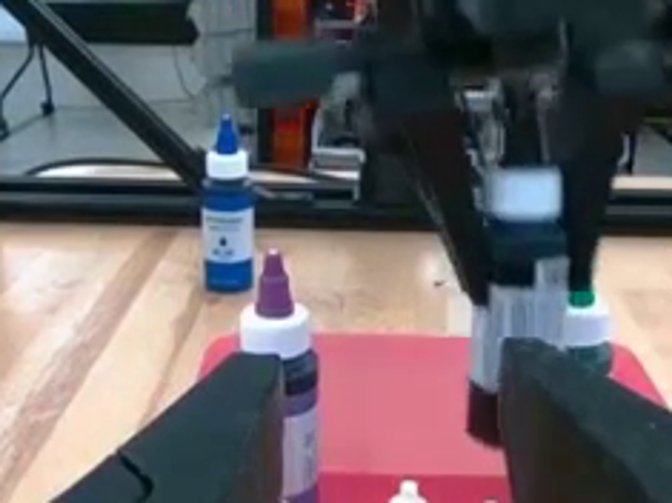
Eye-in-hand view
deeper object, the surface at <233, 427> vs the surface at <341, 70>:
the surface at <341, 70>
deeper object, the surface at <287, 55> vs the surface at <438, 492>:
the surface at <438, 492>
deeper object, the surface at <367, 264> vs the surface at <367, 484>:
the surface at <367, 264>
